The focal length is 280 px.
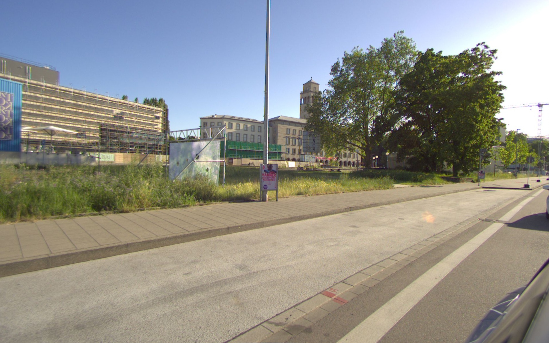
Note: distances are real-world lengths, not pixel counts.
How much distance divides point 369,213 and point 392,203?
3108 millimetres

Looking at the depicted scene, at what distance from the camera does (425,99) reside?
33774 millimetres

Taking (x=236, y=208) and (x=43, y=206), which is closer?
(x=43, y=206)

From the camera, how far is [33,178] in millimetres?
6544

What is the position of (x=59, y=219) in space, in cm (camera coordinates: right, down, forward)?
(-425, 100, 569)

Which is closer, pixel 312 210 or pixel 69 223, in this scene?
pixel 69 223

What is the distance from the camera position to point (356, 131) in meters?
45.6

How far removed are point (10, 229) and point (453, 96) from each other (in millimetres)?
31953

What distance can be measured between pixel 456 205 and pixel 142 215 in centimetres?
1189

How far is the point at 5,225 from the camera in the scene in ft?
16.8

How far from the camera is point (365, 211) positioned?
9190 millimetres

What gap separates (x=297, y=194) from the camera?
11337 millimetres

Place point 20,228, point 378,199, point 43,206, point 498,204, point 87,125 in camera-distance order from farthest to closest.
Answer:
point 87,125
point 498,204
point 378,199
point 43,206
point 20,228

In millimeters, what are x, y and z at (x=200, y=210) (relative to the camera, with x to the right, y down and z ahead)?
(-1804, 1048, 7294)

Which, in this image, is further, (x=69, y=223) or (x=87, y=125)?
(x=87, y=125)

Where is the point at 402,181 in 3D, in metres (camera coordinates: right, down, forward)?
(10.82, 1.01, 23.30)

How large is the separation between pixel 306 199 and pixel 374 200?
293 centimetres

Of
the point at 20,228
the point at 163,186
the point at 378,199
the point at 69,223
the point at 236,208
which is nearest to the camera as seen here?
the point at 20,228

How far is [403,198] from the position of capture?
12.4m

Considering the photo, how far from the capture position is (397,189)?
51.7ft

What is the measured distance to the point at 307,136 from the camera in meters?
49.9

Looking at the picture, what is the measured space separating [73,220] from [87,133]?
3463 inches

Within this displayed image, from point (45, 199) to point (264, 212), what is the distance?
492 centimetres
